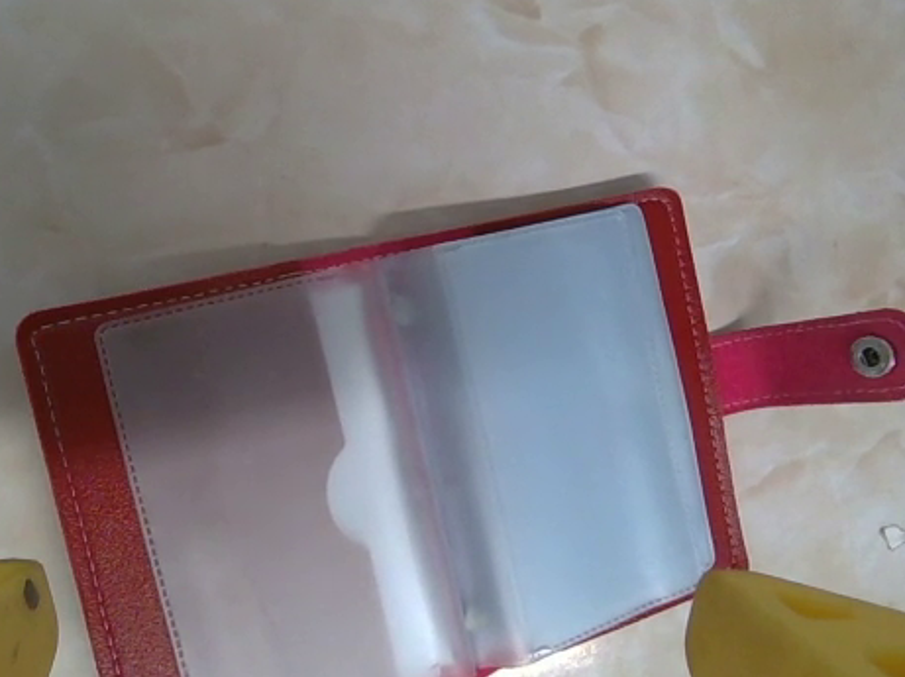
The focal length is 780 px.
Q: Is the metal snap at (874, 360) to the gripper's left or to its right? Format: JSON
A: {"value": "right"}
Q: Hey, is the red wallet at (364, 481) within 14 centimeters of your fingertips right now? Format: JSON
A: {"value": true}
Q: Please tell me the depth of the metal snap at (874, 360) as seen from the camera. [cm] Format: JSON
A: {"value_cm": 17.9}
